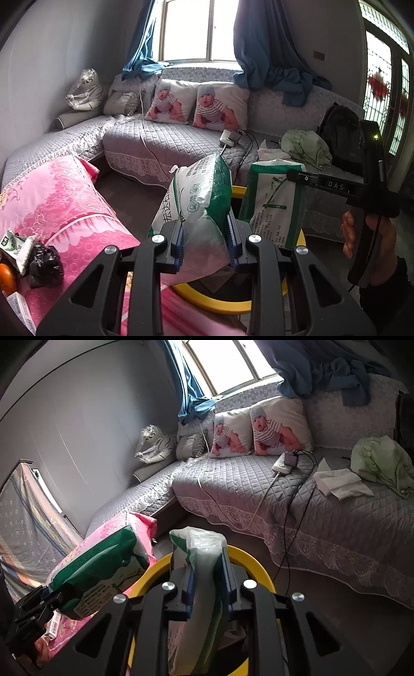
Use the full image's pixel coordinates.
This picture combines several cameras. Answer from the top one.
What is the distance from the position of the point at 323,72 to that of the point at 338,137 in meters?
0.711

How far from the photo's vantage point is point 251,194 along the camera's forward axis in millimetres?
243

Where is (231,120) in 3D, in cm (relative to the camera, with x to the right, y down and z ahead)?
(16.1, -31.4, 102.5)

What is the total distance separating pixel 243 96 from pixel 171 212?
3.570ft

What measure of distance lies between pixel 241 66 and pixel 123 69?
125.0 centimetres

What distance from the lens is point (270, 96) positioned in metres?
1.030

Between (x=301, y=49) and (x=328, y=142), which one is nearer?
(x=328, y=142)

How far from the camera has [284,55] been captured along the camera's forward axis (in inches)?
38.33

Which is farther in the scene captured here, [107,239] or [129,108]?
[129,108]

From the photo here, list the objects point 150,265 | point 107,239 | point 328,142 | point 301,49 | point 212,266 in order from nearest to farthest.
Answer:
1. point 150,265
2. point 212,266
3. point 107,239
4. point 328,142
5. point 301,49

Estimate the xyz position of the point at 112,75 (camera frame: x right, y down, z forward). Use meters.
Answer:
(-1.308, -1.269, 1.642)

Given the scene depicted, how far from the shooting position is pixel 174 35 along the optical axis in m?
1.492

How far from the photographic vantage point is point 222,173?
14.8 centimetres

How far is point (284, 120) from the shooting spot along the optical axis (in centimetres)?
102.9

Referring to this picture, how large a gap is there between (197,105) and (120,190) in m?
0.861

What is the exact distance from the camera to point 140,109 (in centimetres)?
140.1

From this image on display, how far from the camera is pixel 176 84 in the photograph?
3.784 feet
